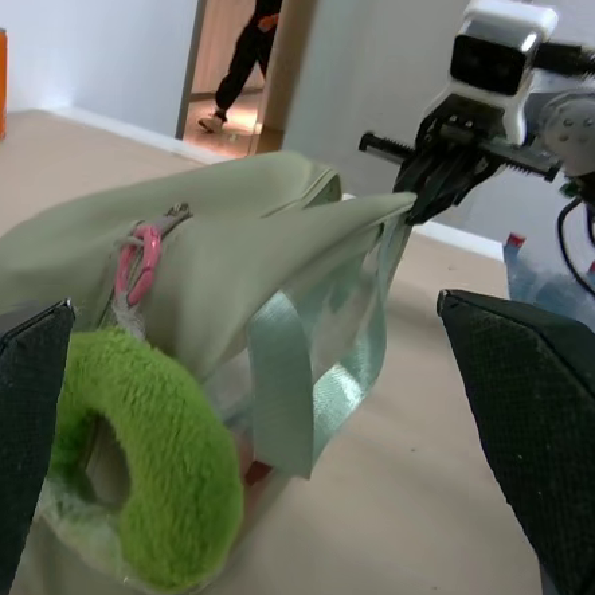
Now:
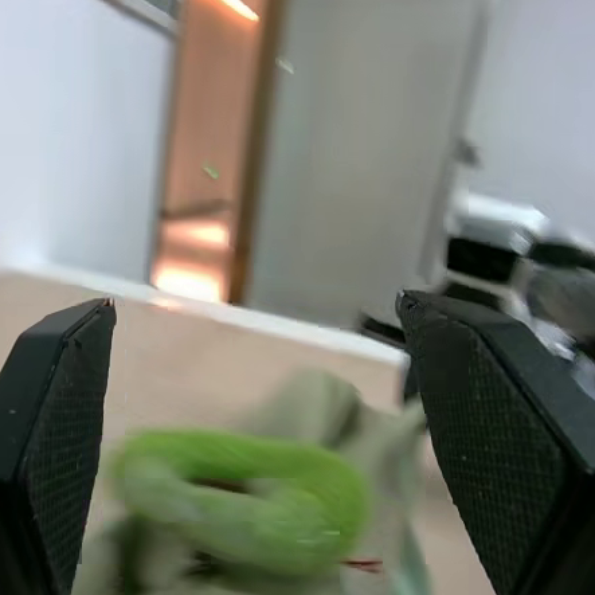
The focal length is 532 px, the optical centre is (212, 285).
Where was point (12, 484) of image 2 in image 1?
on the gripper
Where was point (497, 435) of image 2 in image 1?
on the gripper
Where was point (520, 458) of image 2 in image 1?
on the gripper
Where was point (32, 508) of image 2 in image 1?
on the gripper
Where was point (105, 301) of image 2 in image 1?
on the gripper
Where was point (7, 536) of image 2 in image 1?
on the gripper
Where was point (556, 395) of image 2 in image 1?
on the gripper
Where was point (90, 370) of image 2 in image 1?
on the gripper
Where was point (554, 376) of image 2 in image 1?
on the gripper
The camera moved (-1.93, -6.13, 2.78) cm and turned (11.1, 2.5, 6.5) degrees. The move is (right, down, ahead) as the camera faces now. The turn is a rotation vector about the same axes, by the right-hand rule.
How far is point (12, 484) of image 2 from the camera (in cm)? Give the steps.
In image 1: it moves with the camera, so can't triangulate
Estimated depth ≈ 5.8 cm
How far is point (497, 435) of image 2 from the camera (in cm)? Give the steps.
In image 1: it moves with the camera, so can't triangulate
Estimated depth ≈ 6.9 cm
